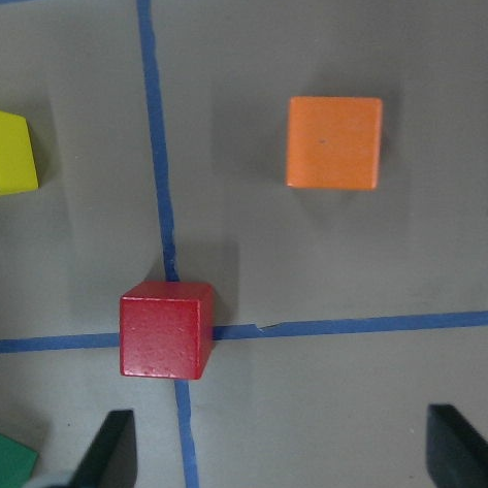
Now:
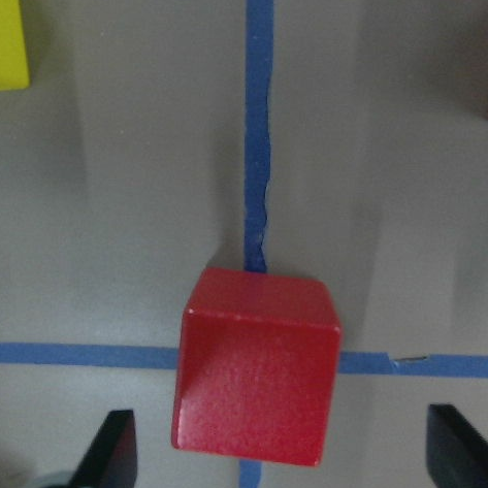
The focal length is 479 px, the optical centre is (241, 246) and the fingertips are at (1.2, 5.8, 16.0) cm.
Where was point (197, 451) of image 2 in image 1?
[135, 375]
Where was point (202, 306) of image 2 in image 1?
[130, 295]
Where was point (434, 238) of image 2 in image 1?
[271, 254]
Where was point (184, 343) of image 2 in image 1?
[122, 315]
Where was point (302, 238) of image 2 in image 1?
[196, 260]
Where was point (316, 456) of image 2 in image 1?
[201, 373]
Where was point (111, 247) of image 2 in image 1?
[89, 274]
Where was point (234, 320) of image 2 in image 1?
[145, 300]
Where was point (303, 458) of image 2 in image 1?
[193, 374]
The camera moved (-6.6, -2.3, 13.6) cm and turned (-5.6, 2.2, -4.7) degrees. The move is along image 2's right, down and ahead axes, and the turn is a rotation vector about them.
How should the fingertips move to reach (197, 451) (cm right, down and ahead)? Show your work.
Same point in image 1: (135, 375)
Lens distortion: small
With the camera's turn undone = (135, 375) rotated by (5.6, -2.2, 4.7) degrees = (110, 317)
Disparity in y = 317 - 451 = -134 px
Pixels from centre = 317 - 246 = 71 px
Depth = (focal length * move down - pixels from centre * move ahead) / disparity = (479 * (-2.3) - 71 * 13.6) / (-134) = (-1101.7 - 965.6) / (-134) = -2067.3 / (-134) = 15.4 cm
Right of the camera = (x - centre x) * depth / focal length = (197 - 241) * 15.4 / 479 = -1.4 cm
Down from the camera = (y - centre y) * depth / focal length = (451 - 246) * 15.4 / 479 = 6.6 cm
Offset = (right, down, depth) - fingertips = (-1.4, 6.6, 15.4) - (1.2, 5.8, 16.0) = (-2.6, 0.8, -0.6) cm
If I closed now, would that point be between the fingertips? maybe
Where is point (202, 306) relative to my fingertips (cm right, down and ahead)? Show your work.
Same point in image 1: (130, 295)
Lens distortion: small
With the camera's turn undone = (130, 295) rotated by (5.6, -2.2, 4.7) degrees = (109, 238)
Disparity in x = 109 - 202 = -93 px
Pixels from centre = 109 - 241 = -132 px
Depth = (focal length * move right - pixels from centre * move ahead) / disparity = (479 * (-6.6) - (-132) * 13.6) / (-93) = (-3161.4 - (-1795.2)) / (-93) = -1366.2 / (-93) = 14.7 cm
Right of the camera = (x - centre x) * depth / focal length = (202 - 241) * 14.7 / 479 = -1.2 cm
Down from the camera = (y - centre y) * depth / focal length = (306 - 246) * 14.7 / 479 = 1.8 cm
Offset = (right, down, depth) - fingertips = (-1.2, 1.8, 14.7) - (1.2, 5.8, 16.0) = (-2.4, -4.0, -1.3) cm
If I closed now, would that point be between the fingertips? no
